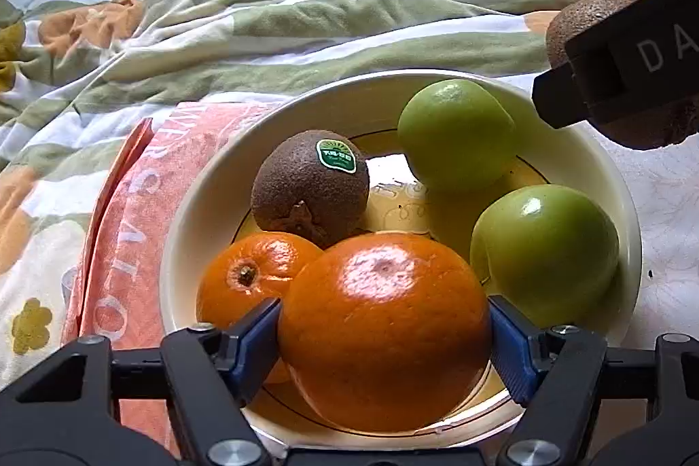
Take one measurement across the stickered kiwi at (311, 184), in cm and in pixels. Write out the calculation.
Physical size ≈ 4.8 cm
Edge pixels: (259, 168), (367, 202)
Size in pixels = √((367 - 259)² + (202 - 168)²) = 113 px
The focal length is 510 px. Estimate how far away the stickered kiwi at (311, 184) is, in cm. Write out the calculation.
Distance from the camera = focal length · physical size / size in pixels = 510 · 4.8 / 113 = 21.7 cm
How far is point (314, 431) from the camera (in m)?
0.160
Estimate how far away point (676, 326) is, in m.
0.184
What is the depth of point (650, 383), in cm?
8.7
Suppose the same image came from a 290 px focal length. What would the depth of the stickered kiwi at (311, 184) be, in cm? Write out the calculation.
Distance from the camera = focal length · physical size / size in pixels = 290 · 4.8 / 113 = 12.3 cm
